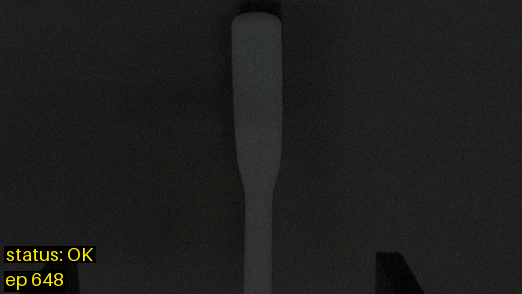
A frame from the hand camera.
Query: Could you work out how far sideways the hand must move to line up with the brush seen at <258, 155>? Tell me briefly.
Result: About 1.1 cm right.
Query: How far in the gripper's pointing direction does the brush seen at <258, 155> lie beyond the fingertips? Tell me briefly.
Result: The brush seen at <258, 155> is 25.1 cm ahead.
